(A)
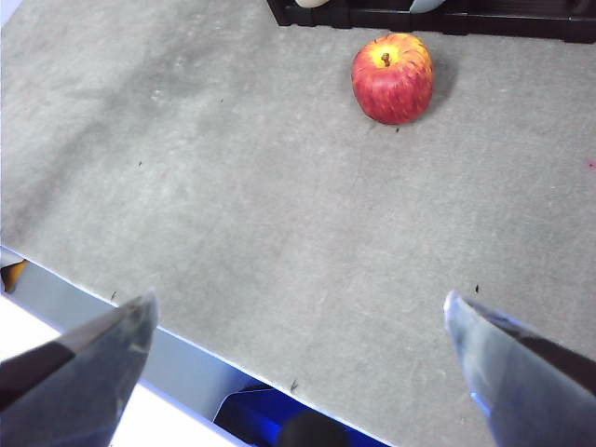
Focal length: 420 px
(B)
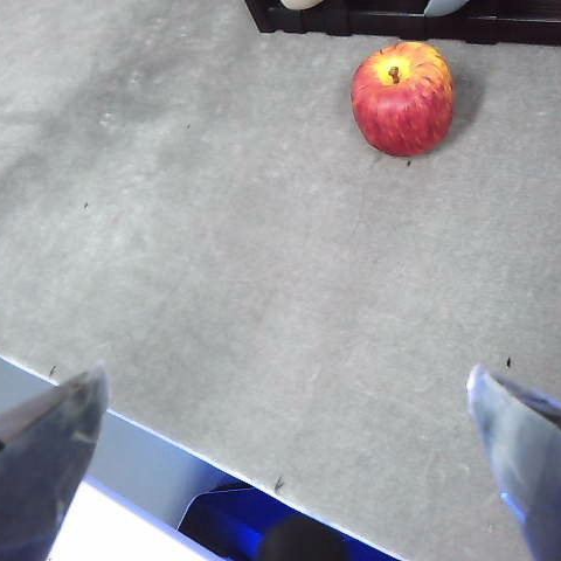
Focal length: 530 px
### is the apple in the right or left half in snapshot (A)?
right

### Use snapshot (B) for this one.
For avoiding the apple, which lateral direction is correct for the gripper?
left

